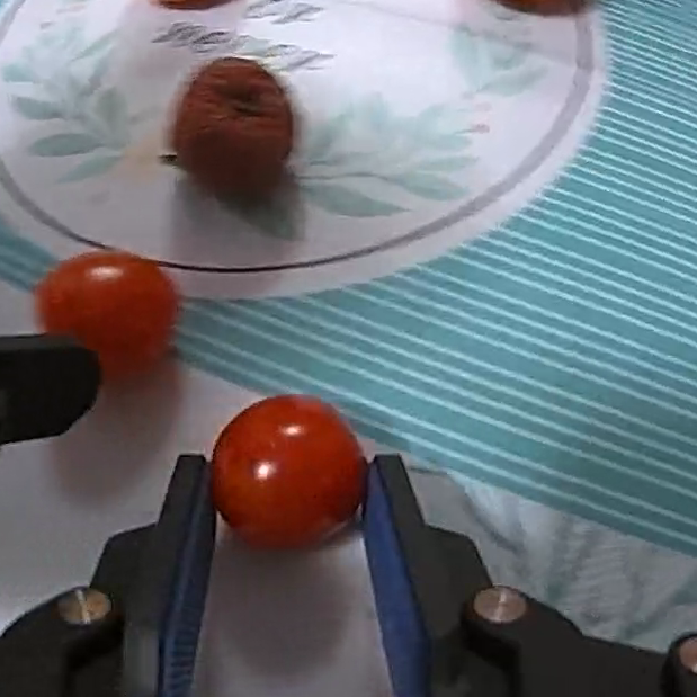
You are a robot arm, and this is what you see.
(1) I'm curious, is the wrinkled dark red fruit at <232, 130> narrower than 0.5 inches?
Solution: No.
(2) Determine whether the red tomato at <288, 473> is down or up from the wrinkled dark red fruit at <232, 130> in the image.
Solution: down
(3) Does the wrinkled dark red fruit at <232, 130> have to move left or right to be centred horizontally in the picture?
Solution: right
